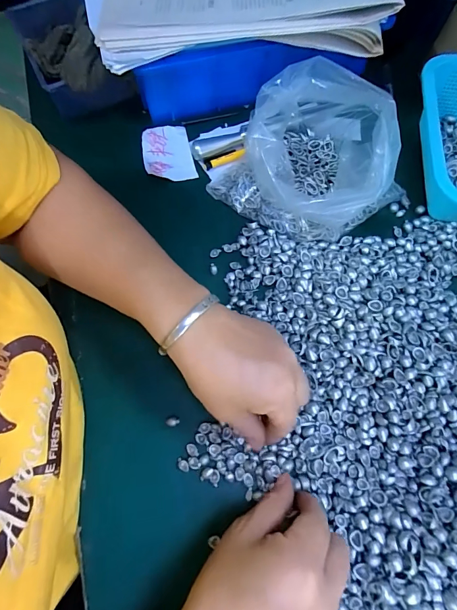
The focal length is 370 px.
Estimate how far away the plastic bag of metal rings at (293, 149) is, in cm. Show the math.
Opposite edges: (365, 80), (280, 233)
Physical span ≈ 17.1 cm
Span in the image = √((365 − 280)² + (233 − 80)²) = 175 px
Depth = focal length × physical span / span in the image = 370 × 17.1 / 175 = 36.2 cm
